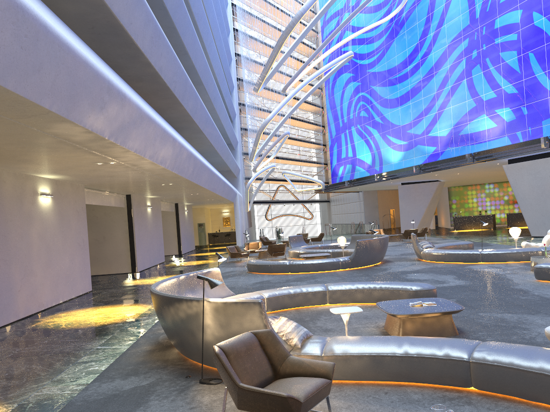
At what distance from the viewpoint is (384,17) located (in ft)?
118

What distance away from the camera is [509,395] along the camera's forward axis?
453 centimetres

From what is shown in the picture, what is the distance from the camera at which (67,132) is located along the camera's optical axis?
7363mm

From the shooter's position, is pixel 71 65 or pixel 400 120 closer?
pixel 71 65

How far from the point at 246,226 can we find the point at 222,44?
762 inches

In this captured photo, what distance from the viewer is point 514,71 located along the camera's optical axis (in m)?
24.7

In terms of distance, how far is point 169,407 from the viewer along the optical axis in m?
4.97

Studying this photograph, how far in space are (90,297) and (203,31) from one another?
49.6 feet

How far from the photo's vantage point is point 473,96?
1088 inches

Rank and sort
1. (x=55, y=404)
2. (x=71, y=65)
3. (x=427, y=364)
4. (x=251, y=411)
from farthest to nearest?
(x=71, y=65) → (x=55, y=404) → (x=427, y=364) → (x=251, y=411)

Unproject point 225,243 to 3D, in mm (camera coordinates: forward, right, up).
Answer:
(43563, -4547, -1977)

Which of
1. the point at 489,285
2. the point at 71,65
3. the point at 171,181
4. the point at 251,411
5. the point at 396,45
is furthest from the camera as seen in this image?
the point at 396,45

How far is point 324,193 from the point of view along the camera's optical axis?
211 feet

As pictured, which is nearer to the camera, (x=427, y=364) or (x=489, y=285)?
(x=427, y=364)

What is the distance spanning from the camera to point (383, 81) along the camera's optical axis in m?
36.7

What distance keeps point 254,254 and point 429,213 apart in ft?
57.1

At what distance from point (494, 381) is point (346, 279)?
914 cm

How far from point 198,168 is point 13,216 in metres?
7.42

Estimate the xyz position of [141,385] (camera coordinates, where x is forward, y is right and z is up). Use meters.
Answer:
(5.71, -1.60, -1.97)

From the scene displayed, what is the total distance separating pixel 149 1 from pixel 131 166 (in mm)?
6804

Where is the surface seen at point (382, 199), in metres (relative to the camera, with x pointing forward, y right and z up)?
(52.08, 11.72, 2.46)

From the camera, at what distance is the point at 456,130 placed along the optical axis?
29230mm

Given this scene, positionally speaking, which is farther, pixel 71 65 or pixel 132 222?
pixel 132 222
